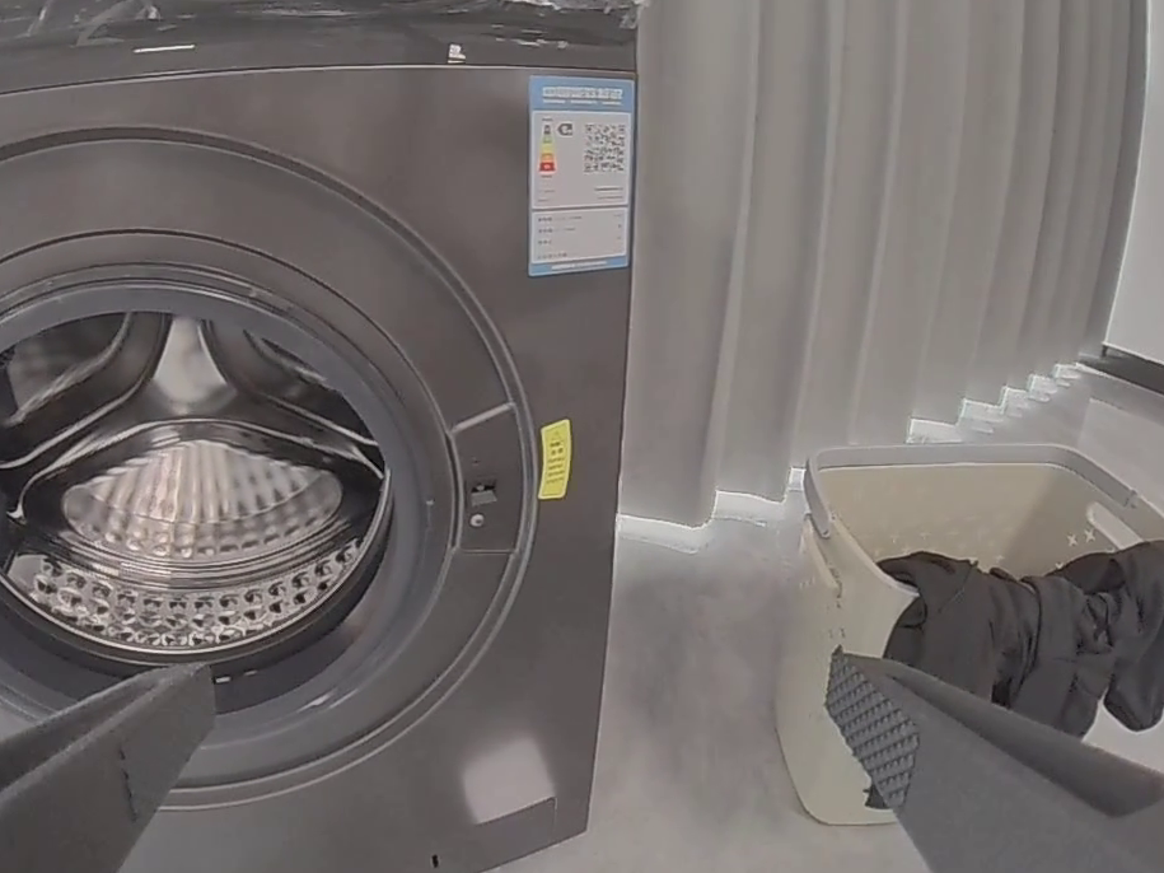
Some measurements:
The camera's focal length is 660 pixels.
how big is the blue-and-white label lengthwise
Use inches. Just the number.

4.2

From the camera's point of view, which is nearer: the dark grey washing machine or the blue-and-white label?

dark grey washing machine

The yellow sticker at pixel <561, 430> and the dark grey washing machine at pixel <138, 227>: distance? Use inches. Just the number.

10.4

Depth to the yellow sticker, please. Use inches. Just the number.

16.0

